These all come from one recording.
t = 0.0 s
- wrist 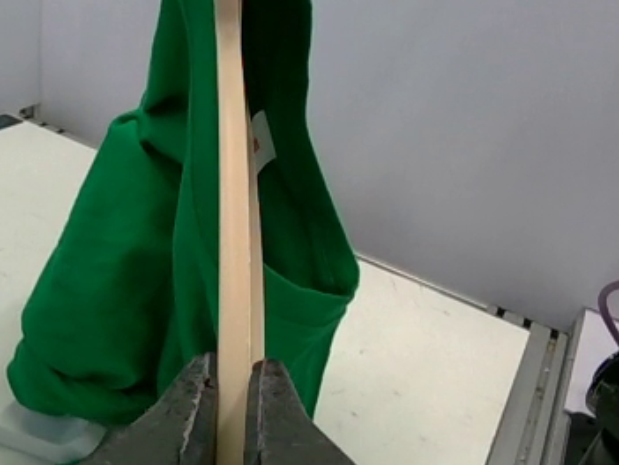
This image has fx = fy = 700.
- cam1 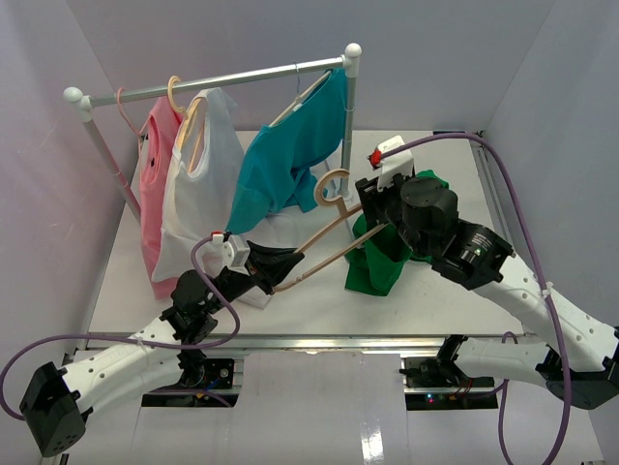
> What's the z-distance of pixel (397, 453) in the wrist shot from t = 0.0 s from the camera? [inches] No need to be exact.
20 inches
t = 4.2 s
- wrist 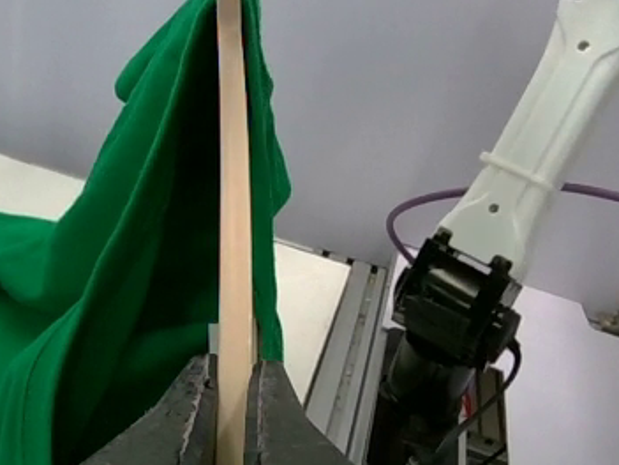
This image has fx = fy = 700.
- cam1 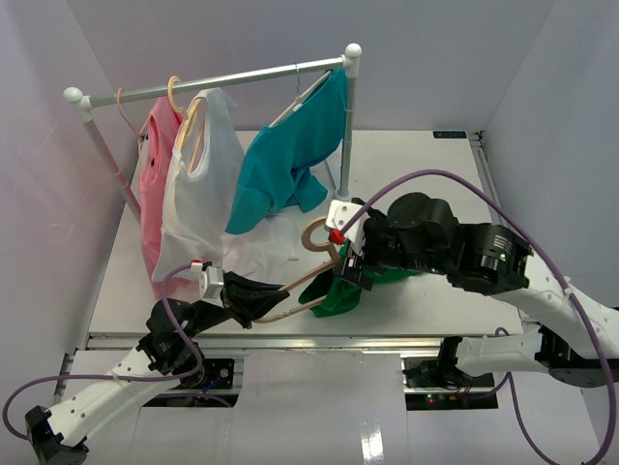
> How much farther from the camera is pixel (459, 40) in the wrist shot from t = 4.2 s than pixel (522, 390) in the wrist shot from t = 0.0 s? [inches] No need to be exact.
4 inches
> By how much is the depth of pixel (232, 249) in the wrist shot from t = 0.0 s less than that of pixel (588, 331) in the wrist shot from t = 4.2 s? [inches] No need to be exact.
25 inches
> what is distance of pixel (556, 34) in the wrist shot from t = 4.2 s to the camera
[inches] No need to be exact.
19 inches
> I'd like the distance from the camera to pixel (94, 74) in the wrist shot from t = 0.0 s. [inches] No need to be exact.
36 inches
